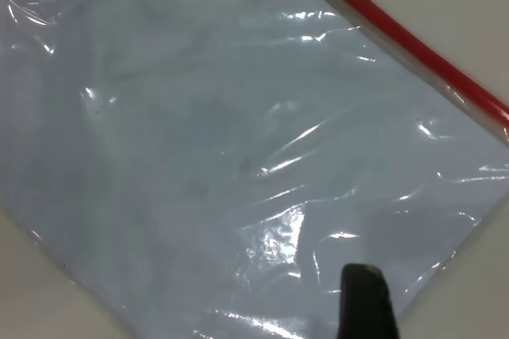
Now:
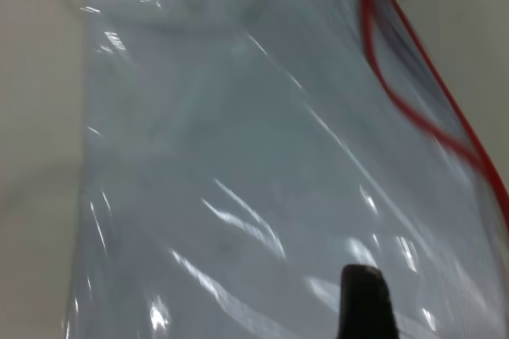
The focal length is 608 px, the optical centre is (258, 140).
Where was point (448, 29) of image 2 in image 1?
out of view
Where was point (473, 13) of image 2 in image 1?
out of view
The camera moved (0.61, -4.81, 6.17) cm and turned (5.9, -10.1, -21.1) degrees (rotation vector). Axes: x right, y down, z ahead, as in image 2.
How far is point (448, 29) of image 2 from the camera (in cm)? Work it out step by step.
In image 1: out of view, so can't triangulate
Depth by eye ≈ 32.3 cm
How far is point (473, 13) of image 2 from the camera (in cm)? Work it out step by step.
In image 1: out of view, so can't triangulate
Depth by eye ≈ 32.3 cm
